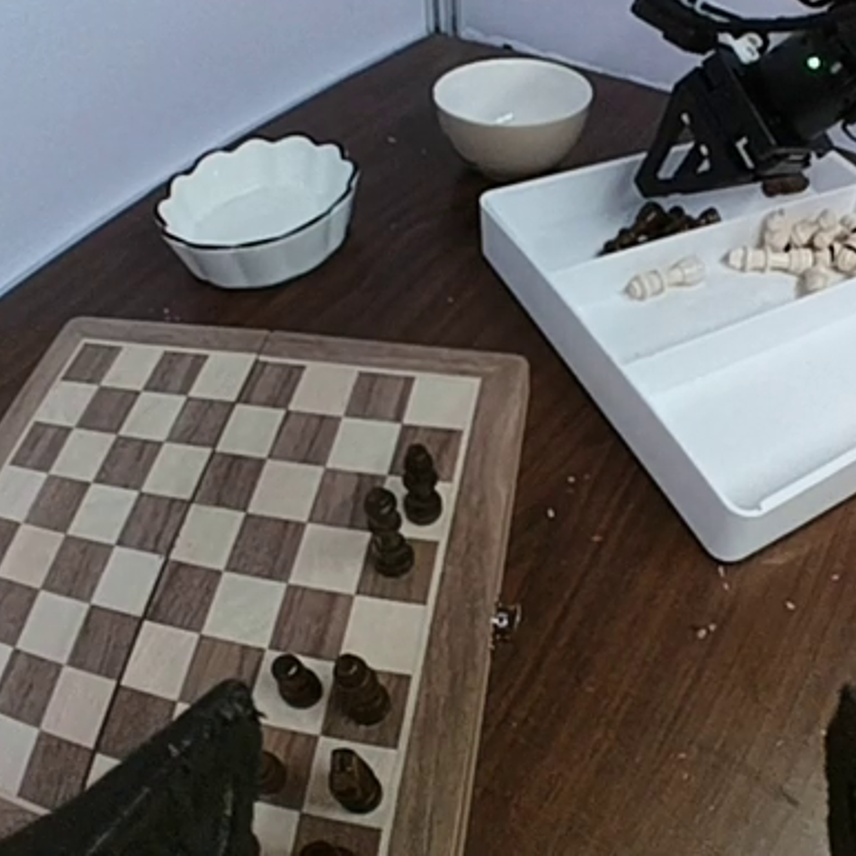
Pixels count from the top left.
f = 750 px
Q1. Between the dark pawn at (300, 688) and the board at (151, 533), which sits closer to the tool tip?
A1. the dark pawn

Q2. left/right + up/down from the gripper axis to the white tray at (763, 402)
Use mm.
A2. 118 mm to the right; 102 mm down

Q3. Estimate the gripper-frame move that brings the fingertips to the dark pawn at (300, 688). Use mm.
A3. 90 mm to the left; 129 mm down; 107 mm forward

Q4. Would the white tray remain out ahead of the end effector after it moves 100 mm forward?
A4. yes

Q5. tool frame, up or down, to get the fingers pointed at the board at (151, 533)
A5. down

